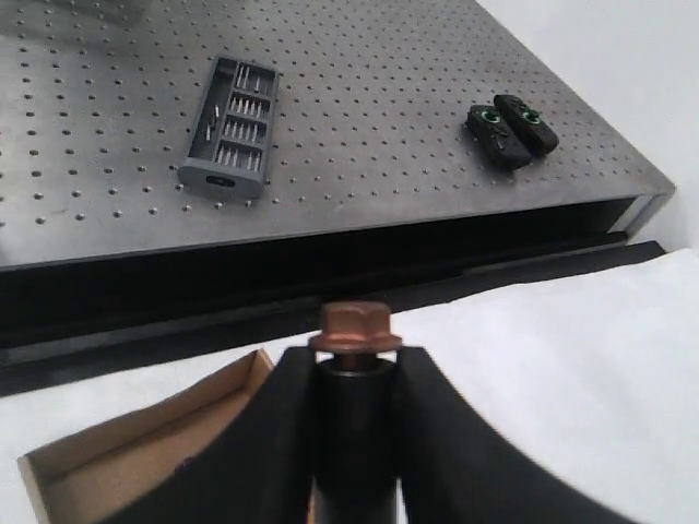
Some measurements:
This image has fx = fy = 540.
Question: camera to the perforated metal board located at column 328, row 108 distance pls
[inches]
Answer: 22.0

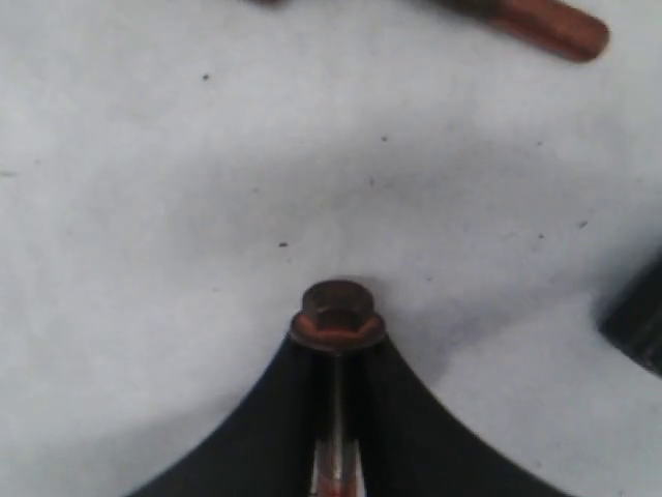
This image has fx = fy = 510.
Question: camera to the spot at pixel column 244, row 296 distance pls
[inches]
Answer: 4.3

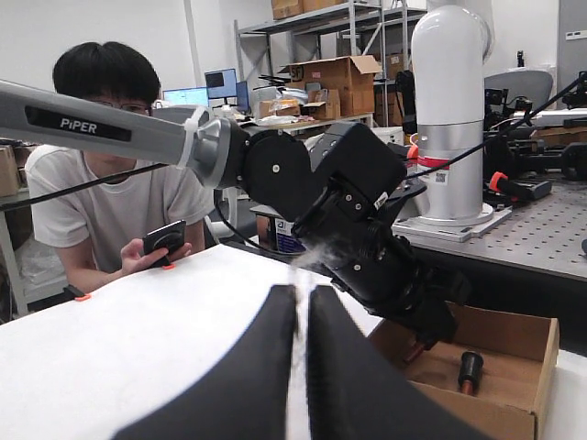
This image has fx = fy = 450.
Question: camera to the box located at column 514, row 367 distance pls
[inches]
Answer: 17.0

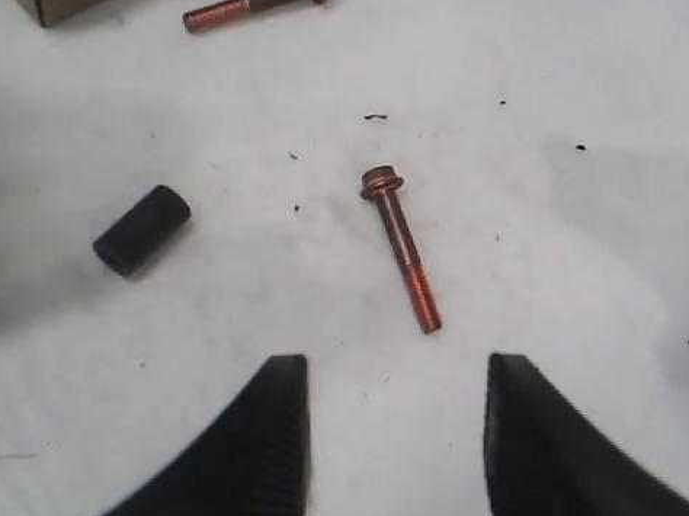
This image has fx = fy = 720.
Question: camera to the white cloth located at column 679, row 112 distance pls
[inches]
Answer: 14.6

